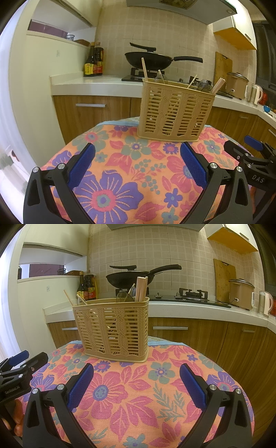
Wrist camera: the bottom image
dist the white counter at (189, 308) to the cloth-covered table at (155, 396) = 33 centimeters.
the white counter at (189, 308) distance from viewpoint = 35 centimeters.
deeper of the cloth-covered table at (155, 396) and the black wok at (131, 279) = The black wok.
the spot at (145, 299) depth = 22 centimeters.
